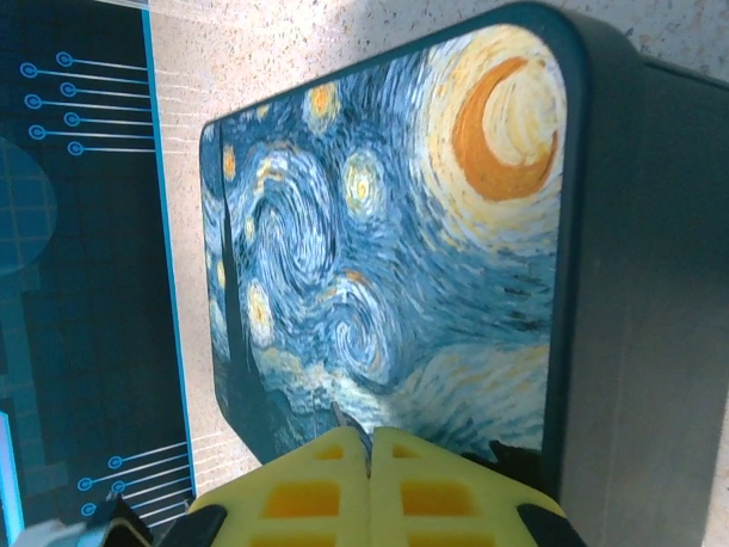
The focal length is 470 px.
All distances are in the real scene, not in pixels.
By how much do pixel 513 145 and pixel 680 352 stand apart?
0.173 feet

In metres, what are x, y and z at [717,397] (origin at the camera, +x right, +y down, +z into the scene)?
(0.078, 0.027, 0.102)

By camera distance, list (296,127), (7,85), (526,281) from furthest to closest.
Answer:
(7,85) → (296,127) → (526,281)

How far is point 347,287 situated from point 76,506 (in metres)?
0.715

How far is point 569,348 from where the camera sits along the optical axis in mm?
63

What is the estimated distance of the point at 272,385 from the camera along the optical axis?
14.9cm

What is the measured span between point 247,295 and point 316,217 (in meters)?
0.057

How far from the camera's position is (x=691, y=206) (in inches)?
3.03

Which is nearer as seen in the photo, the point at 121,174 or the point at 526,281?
the point at 526,281

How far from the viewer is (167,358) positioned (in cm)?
67.6

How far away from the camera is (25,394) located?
0.583m

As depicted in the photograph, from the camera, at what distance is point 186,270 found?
538 mm

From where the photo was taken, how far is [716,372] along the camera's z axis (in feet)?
0.323

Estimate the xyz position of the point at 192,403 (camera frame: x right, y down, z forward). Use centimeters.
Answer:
(-21.8, 16.4, 58.7)

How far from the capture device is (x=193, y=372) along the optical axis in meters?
0.562

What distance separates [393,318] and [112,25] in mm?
708

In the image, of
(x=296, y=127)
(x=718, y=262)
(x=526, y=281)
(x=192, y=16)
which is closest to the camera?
(x=526, y=281)

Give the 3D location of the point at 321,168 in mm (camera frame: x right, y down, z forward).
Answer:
(-10, -24, 110)

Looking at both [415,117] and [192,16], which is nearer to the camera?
[415,117]

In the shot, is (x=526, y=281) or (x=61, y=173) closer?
(x=526, y=281)

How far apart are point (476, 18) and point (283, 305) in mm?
90

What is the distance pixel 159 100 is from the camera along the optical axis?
0.568 meters

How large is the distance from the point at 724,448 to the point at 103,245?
67.9 cm
